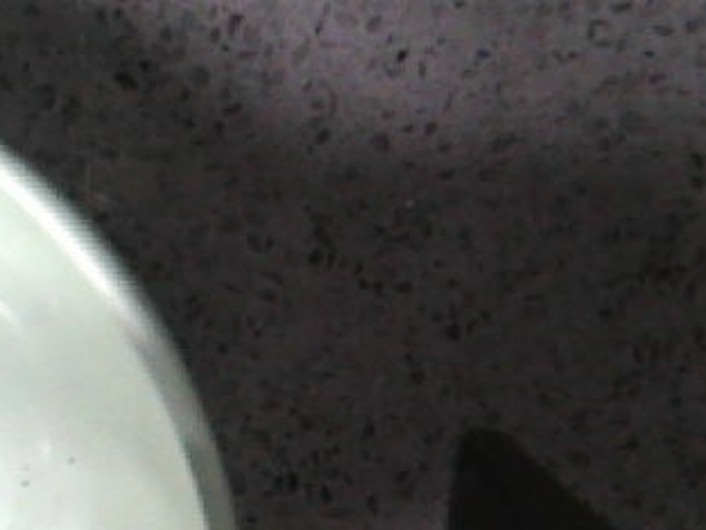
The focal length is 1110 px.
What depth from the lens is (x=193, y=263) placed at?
165 mm

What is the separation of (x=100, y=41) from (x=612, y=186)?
0.251 feet

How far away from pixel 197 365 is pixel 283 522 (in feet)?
0.090

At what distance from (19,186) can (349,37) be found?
0.221 ft

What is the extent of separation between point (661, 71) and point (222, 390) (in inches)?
3.06

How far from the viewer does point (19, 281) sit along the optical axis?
15.3 centimetres

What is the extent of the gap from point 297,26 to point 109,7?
2.8cm

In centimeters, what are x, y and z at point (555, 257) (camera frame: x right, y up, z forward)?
(2.9, 0.1, 16.6)

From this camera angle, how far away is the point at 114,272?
4.27 inches

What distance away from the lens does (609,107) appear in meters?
0.163

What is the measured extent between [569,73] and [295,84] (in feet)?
0.126

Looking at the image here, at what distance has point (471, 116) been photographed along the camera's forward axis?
0.533ft

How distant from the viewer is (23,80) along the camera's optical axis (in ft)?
0.525

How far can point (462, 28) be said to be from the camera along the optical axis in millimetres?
161

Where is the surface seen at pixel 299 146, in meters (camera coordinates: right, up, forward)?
(-0.008, 0.017, 0.163)

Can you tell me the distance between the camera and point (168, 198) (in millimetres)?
163

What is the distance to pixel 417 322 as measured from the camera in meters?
0.167

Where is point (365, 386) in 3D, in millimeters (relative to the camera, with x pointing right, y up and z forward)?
(2, -18, 169)
